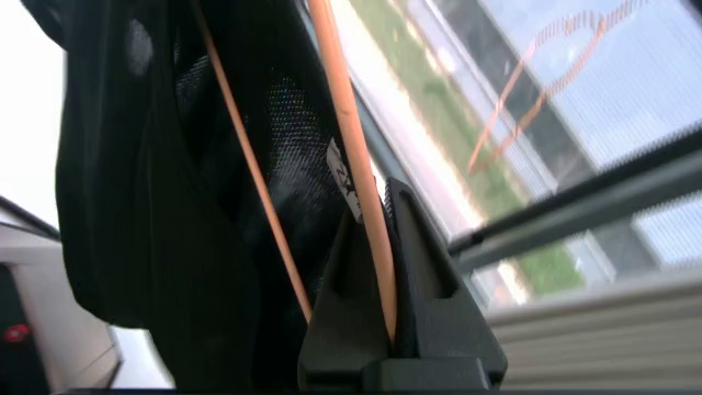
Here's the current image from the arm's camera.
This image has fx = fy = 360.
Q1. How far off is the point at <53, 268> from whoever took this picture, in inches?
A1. 28.9 inches

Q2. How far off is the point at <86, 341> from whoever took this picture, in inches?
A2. 28.1 inches

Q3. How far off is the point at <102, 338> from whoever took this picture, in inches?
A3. 29.4 inches

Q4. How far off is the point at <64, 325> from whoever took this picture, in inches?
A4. 27.3 inches

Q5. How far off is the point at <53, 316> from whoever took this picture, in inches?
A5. 26.9 inches

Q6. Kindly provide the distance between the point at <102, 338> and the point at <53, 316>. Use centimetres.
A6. 10.7 centimetres

